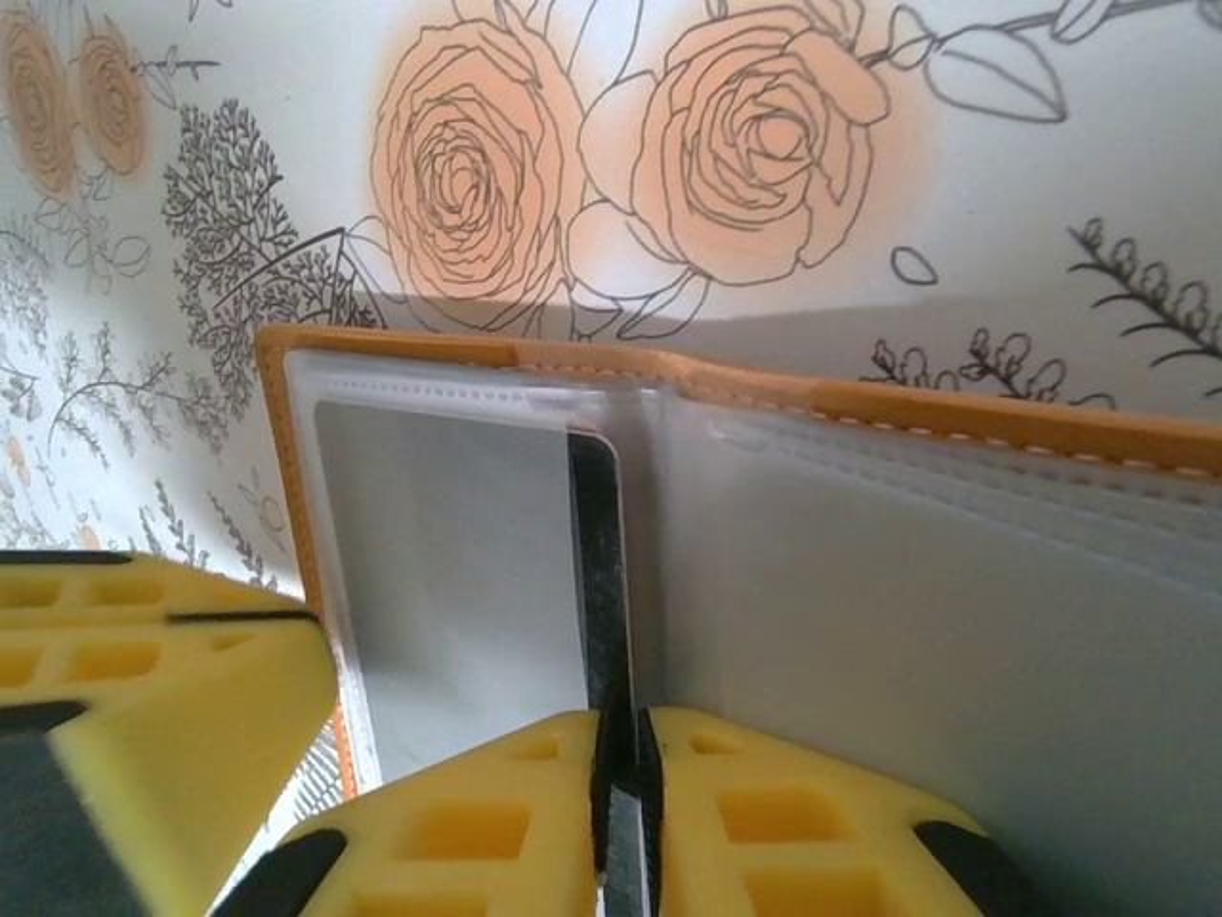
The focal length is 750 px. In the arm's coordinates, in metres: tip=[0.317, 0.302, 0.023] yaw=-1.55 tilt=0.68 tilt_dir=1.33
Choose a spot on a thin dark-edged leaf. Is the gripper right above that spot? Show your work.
Thin dark-edged leaf: at (596, 575)
Going straight down, the gripper lands at: (626, 742)
Offset right in the image ≈ -0.003 m
Offset up in the image ≈ 0.022 m
Image right, in the arm's axes = (cos(yaw), sin(yaw)) = (cos(-1.55), sin(-1.55)) = (0.021, -1.000)
Image up, in the arm's axes = (-sin(yaw), cos(yaw)) = (1.000, 0.021)
Move = offset right * image right + offset up * image up = -0.003 * (0.021, -1.000) + 0.022 * (1.000, 0.021) = (0.022, 0.003) m
New position = tip + move = (0.317, 0.302) + (0.022, 0.003) = (0.339, 0.305) m
Length of the move = sqrt(0.022^2 + 0.003^2) = 0.022 m
Lined up (within 0.02 m)? 0.022 >= 0.02, so no
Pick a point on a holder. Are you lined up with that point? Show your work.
Holder: at (917, 413)
Going straight down, the gripper lands at: (626, 742)
Offset right in the image ≈ 0.030 m
Offset up in the image ≈ 0.045 m
Image right, in the arm's axes = (cos(yaw), sin(yaw)) = (cos(-1.55), sin(-1.55)) = (0.021, -1.000)
Image up, in the arm's axes = (-sin(yaw), cos(yaw)) = (1.000, 0.021)
Move = offset right * image right + offset up * image up = 0.030 * (0.021, -1.000) + 0.045 * (1.000, 0.021) = (0.046, -0.029) m
New position = tip + move = (0.317, 0.302) + (0.046, -0.029) = (0.363, 0.273) m
Length of the move = sqrt(0.046^2 + (-0.029)^2) = 0.054 m
Lined up (within 0.02 m)? 0.054 >= 0.02, so no
